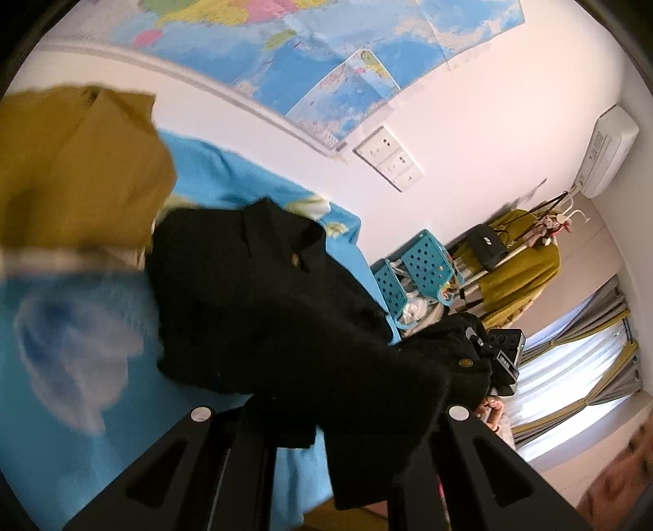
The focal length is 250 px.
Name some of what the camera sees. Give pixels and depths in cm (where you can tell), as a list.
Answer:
- black coat [261,294]
- mustard garment [74,172]
- blue flowered bedsheet [82,319]
- coat rack [504,260]: 99.5 cm

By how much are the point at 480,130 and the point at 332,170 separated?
1.484 ft

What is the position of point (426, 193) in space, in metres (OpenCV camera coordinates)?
(0.317, -0.279, 0.722)

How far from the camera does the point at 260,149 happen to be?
0.414 meters

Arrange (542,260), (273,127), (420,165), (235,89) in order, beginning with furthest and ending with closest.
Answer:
(542,260) > (420,165) > (273,127) > (235,89)

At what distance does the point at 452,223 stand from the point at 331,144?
742mm

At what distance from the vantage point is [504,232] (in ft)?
3.307

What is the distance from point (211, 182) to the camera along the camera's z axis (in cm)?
38.7

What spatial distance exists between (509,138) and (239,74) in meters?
0.785

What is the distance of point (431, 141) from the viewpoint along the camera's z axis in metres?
0.530

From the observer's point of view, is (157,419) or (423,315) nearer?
(157,419)

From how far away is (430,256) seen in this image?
3.062 ft

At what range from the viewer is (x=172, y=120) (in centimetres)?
28.7

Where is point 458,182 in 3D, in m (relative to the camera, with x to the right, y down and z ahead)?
(0.444, -0.332, 0.717)

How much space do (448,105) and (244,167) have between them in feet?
1.574

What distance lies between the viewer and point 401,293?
3.257 feet

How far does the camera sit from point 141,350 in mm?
172

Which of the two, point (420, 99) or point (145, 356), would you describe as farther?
point (420, 99)
